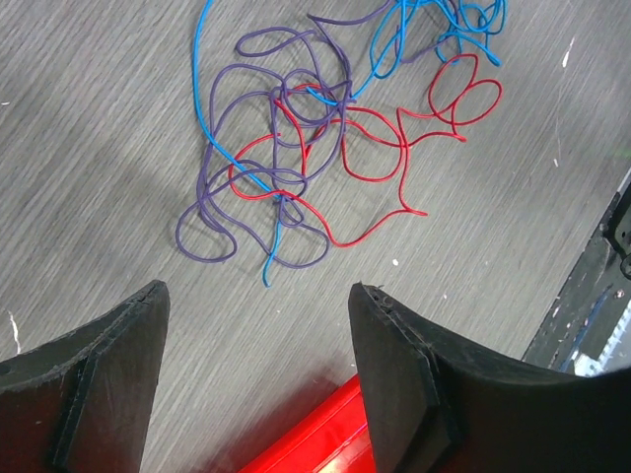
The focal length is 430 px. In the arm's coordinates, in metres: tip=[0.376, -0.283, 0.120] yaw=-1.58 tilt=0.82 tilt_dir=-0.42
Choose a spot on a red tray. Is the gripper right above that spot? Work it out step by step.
Red tray: pixel (326, 445)
Spot straight below the gripper: (193, 246)
Error right in the picture ≈ 0.071 m
Error up in the picture ≈ -0.122 m
Picture right, in the arm's axes = (cos(yaw), sin(yaw)) = (cos(-1.58), sin(-1.58)) = (-0.009, -1.000)
Picture up, in the arm's axes = (-sin(yaw), cos(yaw)) = (1.000, -0.009)
Move = error right · picture right + error up · picture up = 0.071 · (-0.009, -1.000) + (-0.122) · (1.000, -0.009) = (-0.123, -0.070) m
Goal = tip + move = (0.376, -0.283) + (-0.123, -0.070) = (0.253, -0.353) m
Length of the move = √((-0.123)² + (-0.070)²) = 0.142 m
Lined up (within 0.02 m)? 0.142 ≥ 0.02, so no
